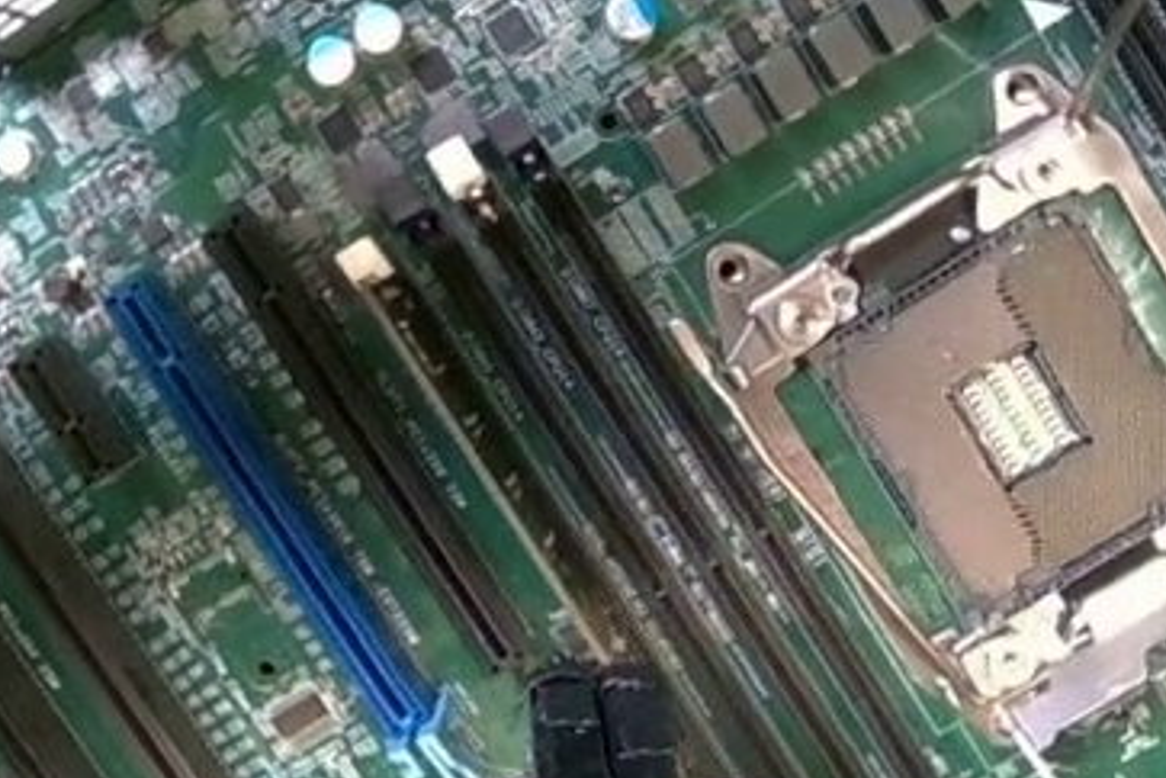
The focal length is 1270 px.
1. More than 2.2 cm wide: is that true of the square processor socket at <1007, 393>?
Yes.
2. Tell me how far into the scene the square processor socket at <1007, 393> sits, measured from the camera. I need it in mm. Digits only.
214
